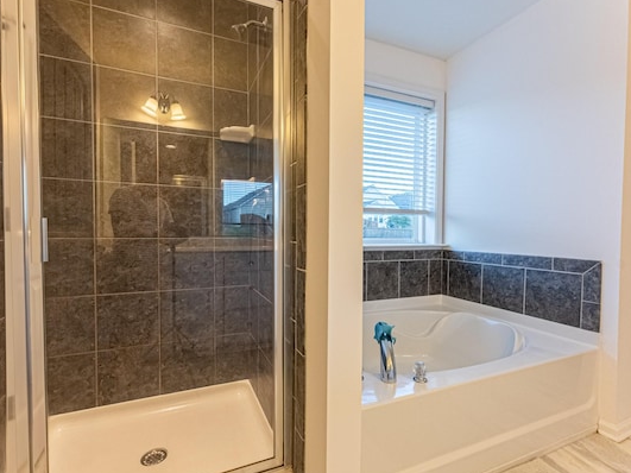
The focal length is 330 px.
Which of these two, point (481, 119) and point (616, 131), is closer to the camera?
point (616, 131)

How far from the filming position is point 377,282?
244 cm

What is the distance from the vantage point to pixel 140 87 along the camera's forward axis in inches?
68.7

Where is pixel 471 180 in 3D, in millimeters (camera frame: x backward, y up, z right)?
(-2517, 419, 1161)

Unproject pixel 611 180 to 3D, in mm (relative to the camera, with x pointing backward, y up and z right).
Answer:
(-1716, 284, 1496)

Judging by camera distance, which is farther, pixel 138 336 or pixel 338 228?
pixel 138 336

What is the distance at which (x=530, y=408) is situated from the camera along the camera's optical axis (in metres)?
1.56

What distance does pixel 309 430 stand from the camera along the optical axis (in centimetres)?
108

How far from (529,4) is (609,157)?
43.9 inches

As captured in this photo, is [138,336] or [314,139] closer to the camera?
[314,139]

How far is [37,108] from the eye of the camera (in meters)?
1.12

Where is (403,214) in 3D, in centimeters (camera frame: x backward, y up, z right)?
(-270, 17, 71)

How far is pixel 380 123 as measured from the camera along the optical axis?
8.54 ft

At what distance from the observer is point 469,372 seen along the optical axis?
1.45 m

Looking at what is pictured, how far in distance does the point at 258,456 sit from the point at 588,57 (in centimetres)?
253

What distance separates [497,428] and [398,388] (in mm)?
563

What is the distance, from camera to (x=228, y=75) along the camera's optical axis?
186 cm

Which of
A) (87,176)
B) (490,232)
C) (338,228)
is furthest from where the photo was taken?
(490,232)

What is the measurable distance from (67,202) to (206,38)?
1.12 m

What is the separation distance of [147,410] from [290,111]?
1.67 metres

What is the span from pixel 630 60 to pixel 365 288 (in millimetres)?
1873

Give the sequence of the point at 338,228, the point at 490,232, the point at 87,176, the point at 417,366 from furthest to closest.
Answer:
1. the point at 490,232
2. the point at 87,176
3. the point at 417,366
4. the point at 338,228

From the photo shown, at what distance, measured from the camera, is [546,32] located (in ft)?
6.73
